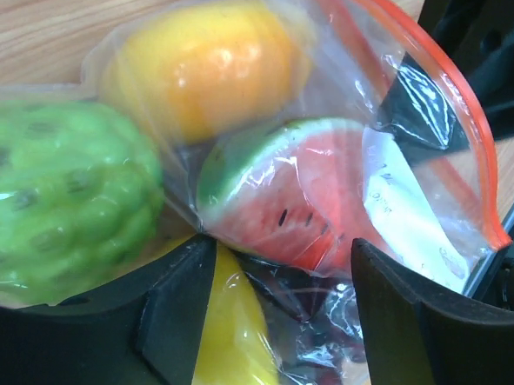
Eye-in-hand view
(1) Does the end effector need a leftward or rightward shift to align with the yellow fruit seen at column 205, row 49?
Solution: left
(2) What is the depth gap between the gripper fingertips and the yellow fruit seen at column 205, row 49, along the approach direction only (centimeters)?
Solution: 6.0 cm
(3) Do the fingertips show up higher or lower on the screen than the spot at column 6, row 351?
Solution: higher
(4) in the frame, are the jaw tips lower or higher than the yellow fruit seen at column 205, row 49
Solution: lower
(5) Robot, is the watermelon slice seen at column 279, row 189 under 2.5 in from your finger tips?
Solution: yes
